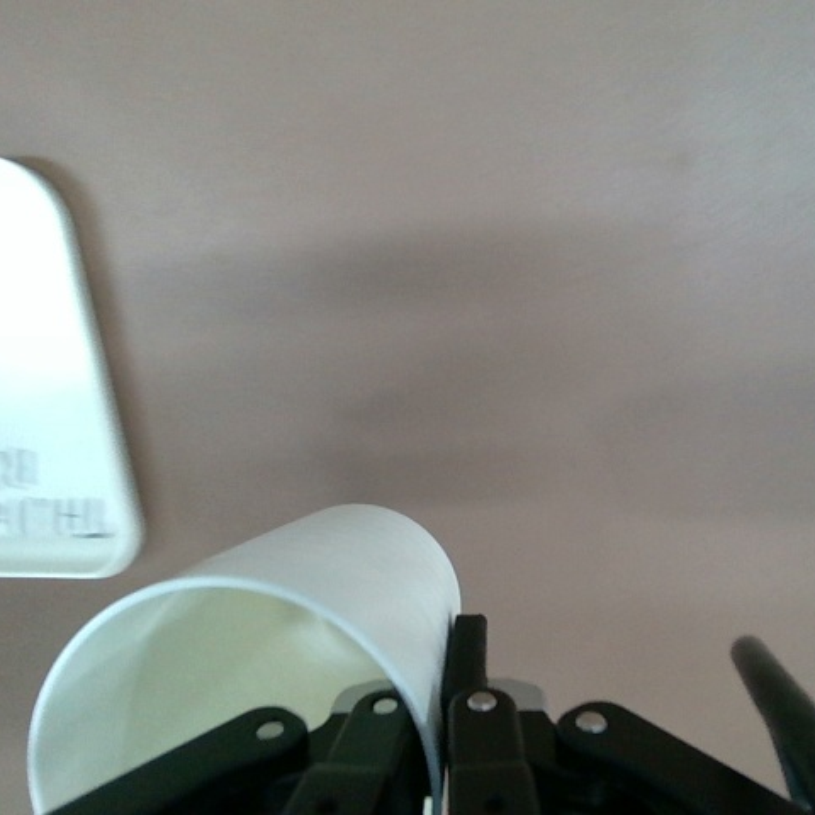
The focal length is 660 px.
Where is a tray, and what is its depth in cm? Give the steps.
Pixel: (12, 372)
Edge pixels: (44, 180), (44, 578)
Span in pixels = 578 − 180 = 398 px
Actual span ≈ 21.3 cm
Depth = focal length × actual span ÷ span in pixels = 660 × 21.3 ÷ 398 = 35.3 cm
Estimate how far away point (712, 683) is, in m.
0.331
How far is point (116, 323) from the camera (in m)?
0.324
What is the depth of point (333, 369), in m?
0.314
